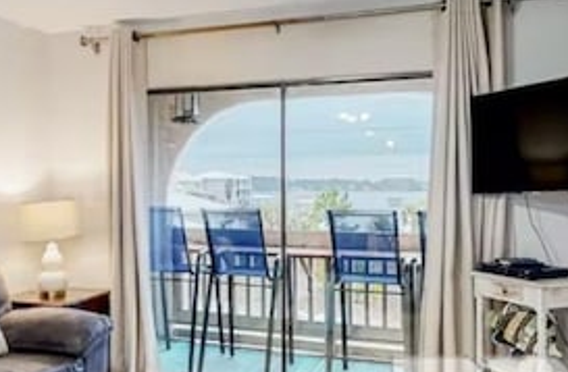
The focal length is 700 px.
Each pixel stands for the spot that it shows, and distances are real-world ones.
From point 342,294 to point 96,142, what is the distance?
1915 mm

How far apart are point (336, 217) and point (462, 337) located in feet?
3.26

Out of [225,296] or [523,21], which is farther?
[225,296]

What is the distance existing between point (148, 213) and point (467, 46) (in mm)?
2137

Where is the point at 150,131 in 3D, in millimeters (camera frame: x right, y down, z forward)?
(-913, -369, 4722)

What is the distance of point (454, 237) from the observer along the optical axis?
3991mm

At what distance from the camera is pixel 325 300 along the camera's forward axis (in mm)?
4705

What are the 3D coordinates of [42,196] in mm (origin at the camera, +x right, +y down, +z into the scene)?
(-1669, 71, 4660)

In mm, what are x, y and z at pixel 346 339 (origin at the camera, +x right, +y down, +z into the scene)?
(378, 1004, 4746)

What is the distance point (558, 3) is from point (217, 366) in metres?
2.96

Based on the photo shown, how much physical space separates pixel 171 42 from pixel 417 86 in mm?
1573

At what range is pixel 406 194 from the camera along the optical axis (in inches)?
172

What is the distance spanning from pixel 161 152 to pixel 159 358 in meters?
1.38

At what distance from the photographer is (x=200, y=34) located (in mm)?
4573

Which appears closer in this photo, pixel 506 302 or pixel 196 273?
pixel 506 302

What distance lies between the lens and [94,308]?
4.32 metres

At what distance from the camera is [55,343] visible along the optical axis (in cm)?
341

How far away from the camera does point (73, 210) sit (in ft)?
14.4

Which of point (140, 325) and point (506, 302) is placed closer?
point (506, 302)

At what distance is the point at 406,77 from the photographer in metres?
4.30

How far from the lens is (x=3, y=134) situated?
14.0 feet
